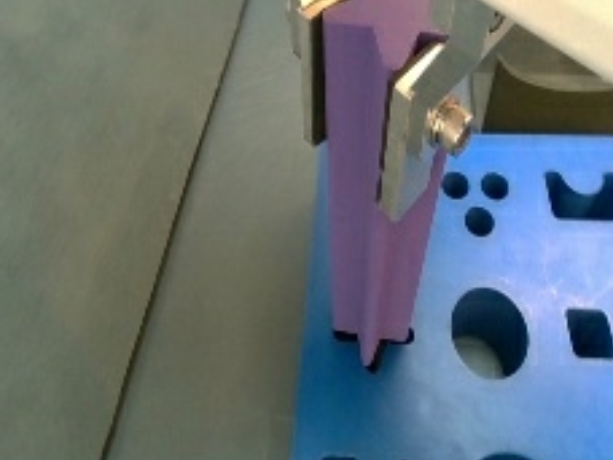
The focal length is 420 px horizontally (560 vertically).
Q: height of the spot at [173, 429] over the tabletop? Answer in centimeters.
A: 0.0 cm.
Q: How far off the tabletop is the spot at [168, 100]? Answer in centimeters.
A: 3.5 cm.
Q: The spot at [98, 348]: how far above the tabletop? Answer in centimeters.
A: 2.6 cm.
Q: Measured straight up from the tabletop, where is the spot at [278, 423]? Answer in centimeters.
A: 0.0 cm.
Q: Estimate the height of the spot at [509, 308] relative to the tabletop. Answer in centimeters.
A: 4.5 cm.
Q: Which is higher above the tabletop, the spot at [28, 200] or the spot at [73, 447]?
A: The spot at [28, 200].
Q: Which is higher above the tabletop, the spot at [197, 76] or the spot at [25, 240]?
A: The spot at [25, 240].
